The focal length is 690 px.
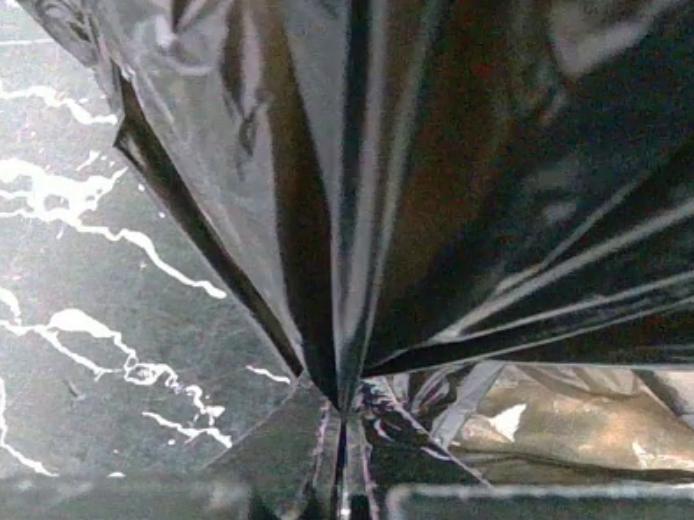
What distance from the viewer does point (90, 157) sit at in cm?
30.7

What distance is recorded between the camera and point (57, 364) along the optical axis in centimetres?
29.5

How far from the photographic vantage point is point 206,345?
296mm

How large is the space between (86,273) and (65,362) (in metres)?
0.04

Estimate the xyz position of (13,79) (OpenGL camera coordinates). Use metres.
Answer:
(-0.151, 0.081, -0.312)

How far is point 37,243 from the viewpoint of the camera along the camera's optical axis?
0.991ft

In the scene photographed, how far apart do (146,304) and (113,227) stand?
0.123ft

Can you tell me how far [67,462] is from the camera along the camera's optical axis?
29.0cm

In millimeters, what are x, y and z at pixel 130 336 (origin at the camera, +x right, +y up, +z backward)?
(-94, -33, -297)

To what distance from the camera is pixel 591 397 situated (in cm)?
27.8

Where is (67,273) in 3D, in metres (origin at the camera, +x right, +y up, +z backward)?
(-0.122, -0.006, -0.300)

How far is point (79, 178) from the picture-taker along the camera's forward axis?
0.31 metres

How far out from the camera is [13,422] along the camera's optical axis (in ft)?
0.96

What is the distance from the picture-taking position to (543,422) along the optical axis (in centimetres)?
27.6

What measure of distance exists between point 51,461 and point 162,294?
0.09m
